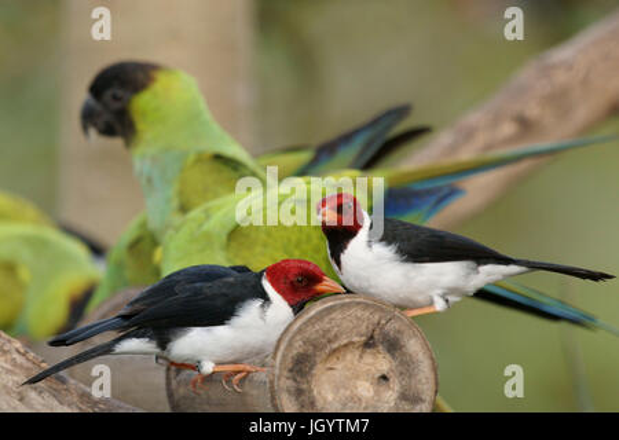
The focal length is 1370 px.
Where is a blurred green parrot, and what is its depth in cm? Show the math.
Pixel: (218, 165)
Endpoints: (85, 128), (601, 140)
Span in the image = √((601 − 85)² + (140 − 128)²) = 516 px
Real span ≈ 33.4 cm
Depth = focal length × real span / span in the image = 1370 × 33.4 / 516 = 88.7 cm
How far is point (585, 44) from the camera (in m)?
1.127
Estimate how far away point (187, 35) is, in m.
1.117
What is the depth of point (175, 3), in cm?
110.9
